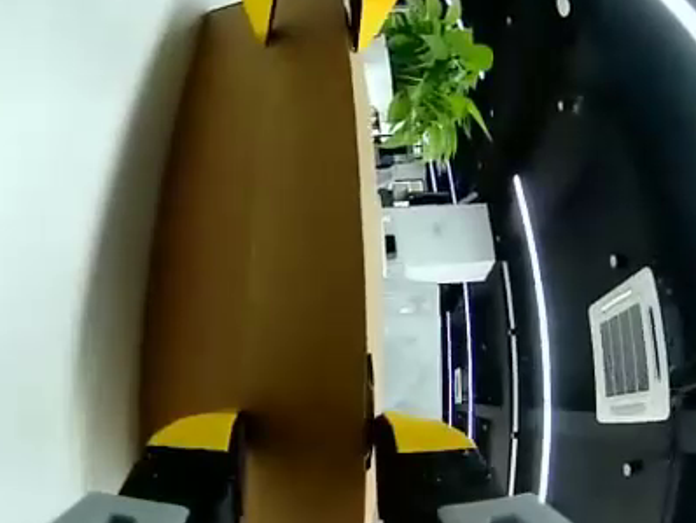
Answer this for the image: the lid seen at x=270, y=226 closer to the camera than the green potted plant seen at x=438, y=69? yes
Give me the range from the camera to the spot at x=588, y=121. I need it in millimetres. approximately 2441 mm
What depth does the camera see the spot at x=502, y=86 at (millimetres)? approximately 3740 mm
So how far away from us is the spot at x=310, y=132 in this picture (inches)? approximately 5.6 in
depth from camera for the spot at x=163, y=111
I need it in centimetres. approximately 14.9 cm
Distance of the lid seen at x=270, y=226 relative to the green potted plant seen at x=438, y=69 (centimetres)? approximately 63.8 cm
